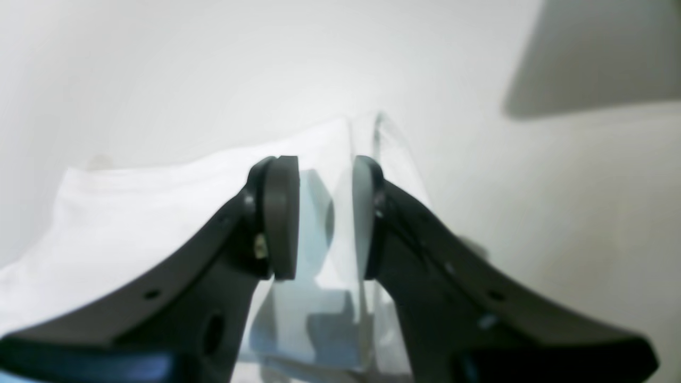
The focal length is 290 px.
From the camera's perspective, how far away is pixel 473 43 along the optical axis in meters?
0.142

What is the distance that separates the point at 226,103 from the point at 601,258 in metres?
0.200

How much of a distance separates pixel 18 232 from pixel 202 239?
0.635 feet

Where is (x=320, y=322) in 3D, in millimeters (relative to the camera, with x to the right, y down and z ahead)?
(-9, 63, 140)

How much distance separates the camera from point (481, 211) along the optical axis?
0.139 metres

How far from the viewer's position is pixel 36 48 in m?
0.179

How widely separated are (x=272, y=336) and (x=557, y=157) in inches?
6.36

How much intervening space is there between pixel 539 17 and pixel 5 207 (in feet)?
1.057

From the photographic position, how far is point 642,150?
130mm

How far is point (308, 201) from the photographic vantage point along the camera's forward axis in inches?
5.75

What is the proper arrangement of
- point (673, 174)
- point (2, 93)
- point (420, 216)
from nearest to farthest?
point (420, 216), point (673, 174), point (2, 93)

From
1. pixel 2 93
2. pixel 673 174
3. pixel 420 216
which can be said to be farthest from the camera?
pixel 2 93

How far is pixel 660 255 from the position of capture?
5.04 inches

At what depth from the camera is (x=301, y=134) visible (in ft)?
0.496

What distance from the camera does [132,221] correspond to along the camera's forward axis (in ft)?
0.535

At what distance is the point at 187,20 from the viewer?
164 millimetres

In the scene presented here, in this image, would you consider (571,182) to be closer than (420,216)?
No

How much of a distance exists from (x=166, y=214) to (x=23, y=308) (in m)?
0.103

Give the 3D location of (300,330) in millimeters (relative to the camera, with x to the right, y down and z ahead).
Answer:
(-19, 67, 142)

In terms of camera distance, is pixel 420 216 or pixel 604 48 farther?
pixel 604 48

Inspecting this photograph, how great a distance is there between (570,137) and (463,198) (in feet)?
0.184

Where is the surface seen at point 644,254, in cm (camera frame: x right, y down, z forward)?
(13.7, 2.8, 12.9)
